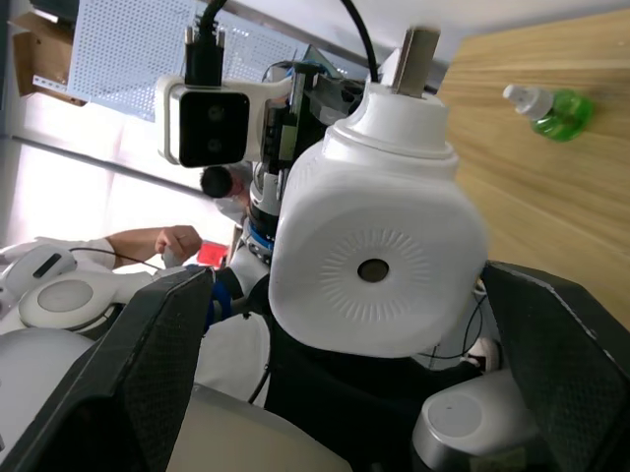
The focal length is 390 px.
between the spot at (281, 258) and the spot at (295, 138) which is further from camera
Answer: The spot at (295, 138) is farther.
depth of the spot at (605, 212)
Answer: Around 34.0 cm.
If you measured from the camera, would the spot at (358, 203) or the spot at (601, 259) be closer?
Answer: Closer: the spot at (358, 203)
